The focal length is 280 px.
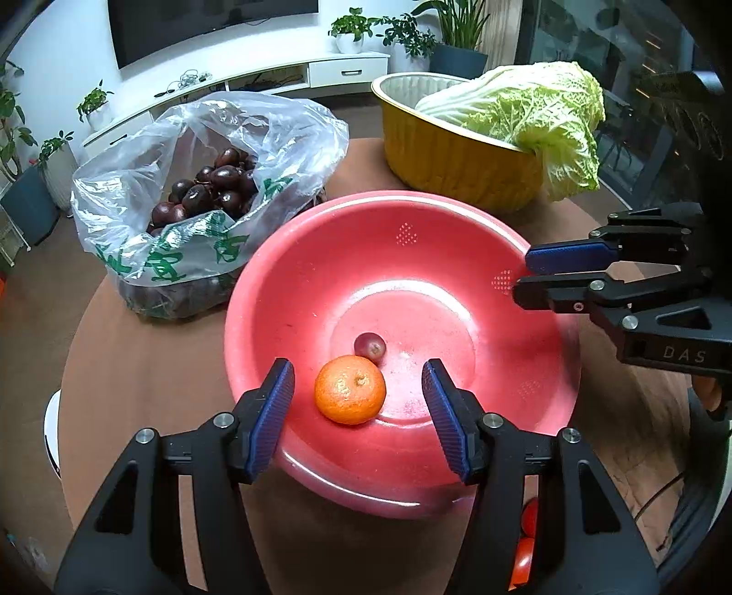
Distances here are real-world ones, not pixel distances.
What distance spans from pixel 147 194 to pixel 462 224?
269 millimetres

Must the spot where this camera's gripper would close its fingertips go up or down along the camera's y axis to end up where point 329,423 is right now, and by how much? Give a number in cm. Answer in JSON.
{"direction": "down", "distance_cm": 3.5}

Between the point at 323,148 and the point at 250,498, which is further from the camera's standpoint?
the point at 323,148

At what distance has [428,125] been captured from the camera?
8.30 inches

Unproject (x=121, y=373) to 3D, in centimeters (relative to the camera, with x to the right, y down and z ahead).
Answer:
(-19.4, 6.5, 16.4)

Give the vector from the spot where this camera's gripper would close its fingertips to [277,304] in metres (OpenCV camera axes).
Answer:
(-0.046, -0.029, 0.029)

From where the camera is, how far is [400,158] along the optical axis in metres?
0.278

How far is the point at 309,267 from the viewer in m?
0.182

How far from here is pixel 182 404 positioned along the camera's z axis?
6.19 inches

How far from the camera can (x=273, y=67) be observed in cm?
123.9

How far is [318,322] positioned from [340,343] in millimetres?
20

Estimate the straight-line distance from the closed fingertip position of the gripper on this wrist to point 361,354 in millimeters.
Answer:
35

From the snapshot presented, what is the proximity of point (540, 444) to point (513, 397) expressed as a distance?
0.085 meters

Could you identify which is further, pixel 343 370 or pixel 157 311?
pixel 157 311

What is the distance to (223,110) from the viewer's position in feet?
0.709

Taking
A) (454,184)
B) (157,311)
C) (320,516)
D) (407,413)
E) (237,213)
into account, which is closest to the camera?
(320,516)

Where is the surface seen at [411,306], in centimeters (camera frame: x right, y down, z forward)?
(3.9, 0.9, 20.3)

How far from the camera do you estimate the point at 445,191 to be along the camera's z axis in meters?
0.267

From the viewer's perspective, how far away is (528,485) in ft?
0.410

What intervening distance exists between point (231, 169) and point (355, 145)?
20.3 cm

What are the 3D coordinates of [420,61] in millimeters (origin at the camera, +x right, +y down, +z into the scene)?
(422, -1573, 1397)

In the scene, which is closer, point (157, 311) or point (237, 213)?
point (157, 311)

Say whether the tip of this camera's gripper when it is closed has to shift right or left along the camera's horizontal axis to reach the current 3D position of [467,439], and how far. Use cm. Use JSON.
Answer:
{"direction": "right", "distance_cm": 3.2}

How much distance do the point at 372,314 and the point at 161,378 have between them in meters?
0.166

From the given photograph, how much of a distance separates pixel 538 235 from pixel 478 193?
0.086 metres

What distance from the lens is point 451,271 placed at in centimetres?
20.5

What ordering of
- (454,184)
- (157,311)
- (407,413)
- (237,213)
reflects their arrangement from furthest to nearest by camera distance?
(454,184) → (237,213) → (157,311) → (407,413)
